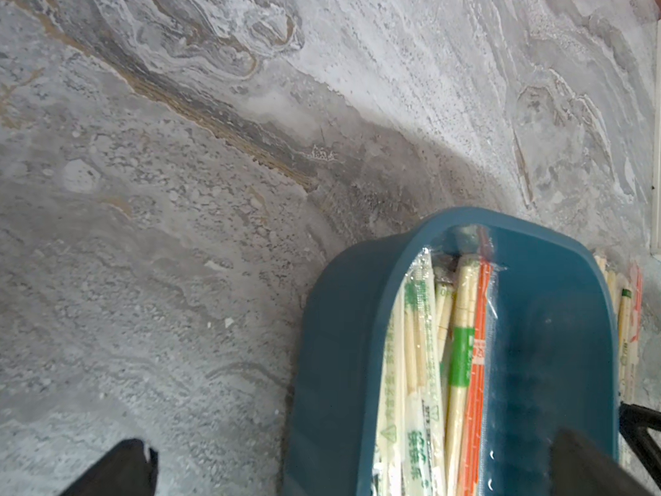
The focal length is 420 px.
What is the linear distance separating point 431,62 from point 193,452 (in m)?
0.21

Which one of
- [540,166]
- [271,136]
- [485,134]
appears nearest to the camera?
[271,136]

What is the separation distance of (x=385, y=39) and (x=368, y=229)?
94mm

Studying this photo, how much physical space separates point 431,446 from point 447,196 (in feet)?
0.40

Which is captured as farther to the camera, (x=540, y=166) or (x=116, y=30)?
(x=540, y=166)

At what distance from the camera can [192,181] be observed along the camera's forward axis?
0.16m

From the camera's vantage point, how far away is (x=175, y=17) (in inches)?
6.03

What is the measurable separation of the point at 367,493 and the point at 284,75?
0.15 meters

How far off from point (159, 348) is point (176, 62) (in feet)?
0.32

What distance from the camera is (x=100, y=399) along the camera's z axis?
0.14 meters

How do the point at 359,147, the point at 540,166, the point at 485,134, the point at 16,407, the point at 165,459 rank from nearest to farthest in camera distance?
the point at 16,407
the point at 165,459
the point at 359,147
the point at 485,134
the point at 540,166

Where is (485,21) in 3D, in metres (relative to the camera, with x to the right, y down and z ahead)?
(0.101, -0.138, 0.258)

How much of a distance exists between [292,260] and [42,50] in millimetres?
109

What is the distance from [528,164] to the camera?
28.1 cm

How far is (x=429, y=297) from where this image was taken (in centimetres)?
19.3

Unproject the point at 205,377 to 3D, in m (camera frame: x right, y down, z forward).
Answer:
(-0.046, 0.044, 0.160)

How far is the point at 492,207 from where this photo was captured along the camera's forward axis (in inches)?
10.16

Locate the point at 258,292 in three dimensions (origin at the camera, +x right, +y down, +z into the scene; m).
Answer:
(-0.029, 0.016, 0.171)

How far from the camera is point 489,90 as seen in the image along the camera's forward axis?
0.26 m

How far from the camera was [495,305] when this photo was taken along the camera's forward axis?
225mm

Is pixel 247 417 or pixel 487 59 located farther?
pixel 487 59

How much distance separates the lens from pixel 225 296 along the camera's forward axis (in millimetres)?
164

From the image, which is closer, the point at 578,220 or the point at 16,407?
the point at 16,407
